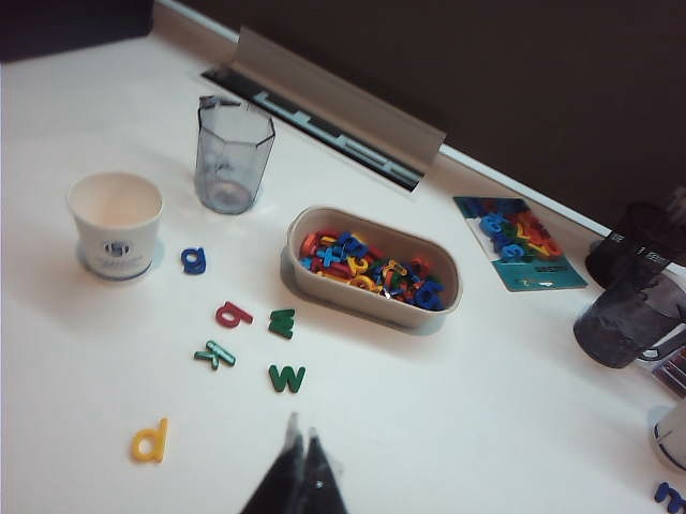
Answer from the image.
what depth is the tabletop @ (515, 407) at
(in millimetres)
485 mm or so.
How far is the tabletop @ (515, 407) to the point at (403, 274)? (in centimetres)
approx 17 cm
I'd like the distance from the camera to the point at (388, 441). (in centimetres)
42 cm or so.
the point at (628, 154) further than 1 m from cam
No.
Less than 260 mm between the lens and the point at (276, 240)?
No.
